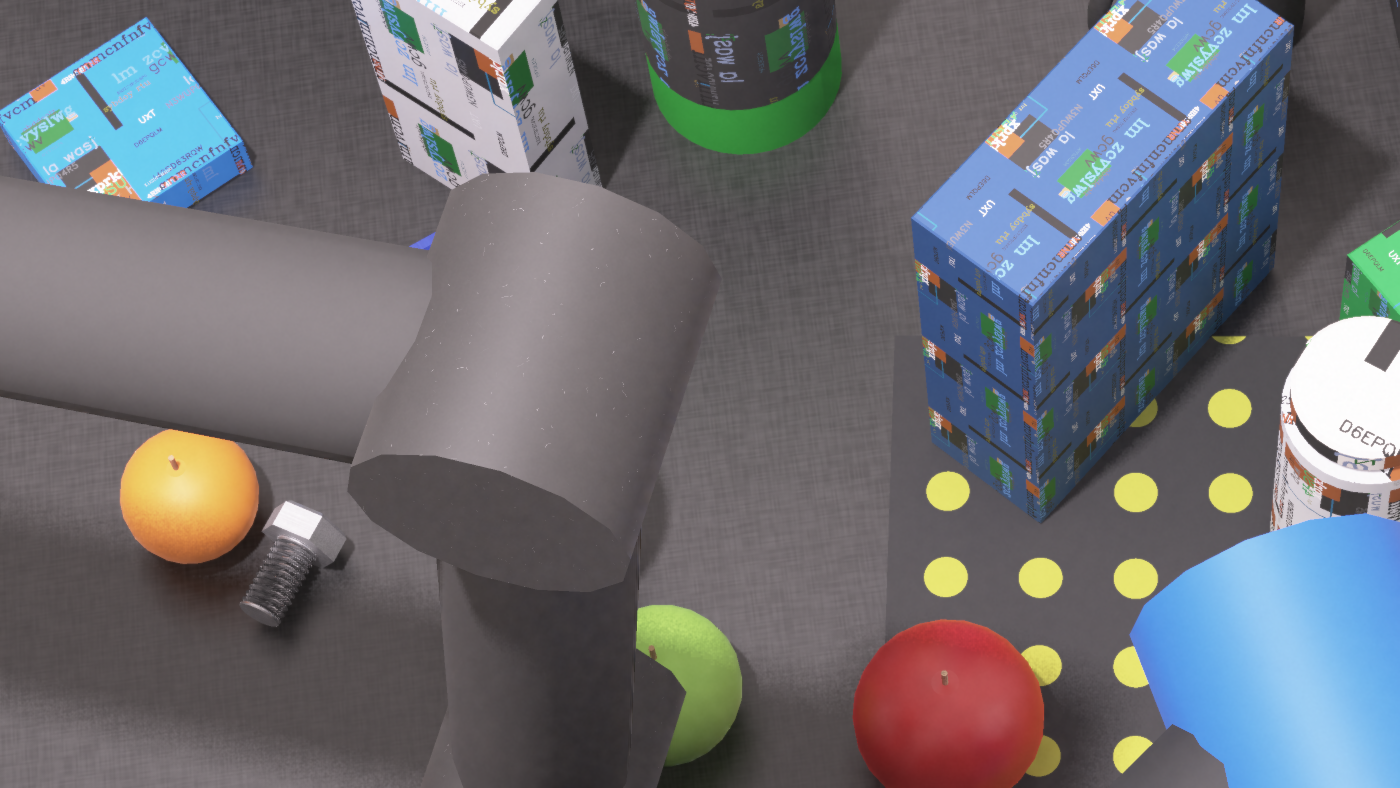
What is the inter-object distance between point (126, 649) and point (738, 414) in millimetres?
286

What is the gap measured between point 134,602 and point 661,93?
32.9 cm

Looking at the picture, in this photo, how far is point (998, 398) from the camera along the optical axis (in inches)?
62.71

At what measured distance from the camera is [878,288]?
173.1cm

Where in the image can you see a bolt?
(290,559)

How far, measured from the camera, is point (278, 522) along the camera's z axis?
5.490 ft

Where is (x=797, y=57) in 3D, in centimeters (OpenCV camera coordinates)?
(4.3, -14.8, 171.1)

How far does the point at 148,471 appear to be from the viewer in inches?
65.54

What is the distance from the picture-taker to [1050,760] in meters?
1.62

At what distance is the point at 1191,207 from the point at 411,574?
1.242ft

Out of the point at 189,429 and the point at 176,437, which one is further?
the point at 176,437

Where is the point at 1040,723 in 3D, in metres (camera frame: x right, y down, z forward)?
(0.139, 0.134, 1.585)

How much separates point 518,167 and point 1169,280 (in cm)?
29.1

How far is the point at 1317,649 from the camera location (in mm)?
1124

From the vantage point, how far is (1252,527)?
166.3 centimetres

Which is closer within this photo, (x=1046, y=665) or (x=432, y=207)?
(x=1046, y=665)

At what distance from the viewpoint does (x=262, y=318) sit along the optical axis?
111.3cm

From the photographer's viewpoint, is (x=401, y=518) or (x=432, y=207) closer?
(x=401, y=518)
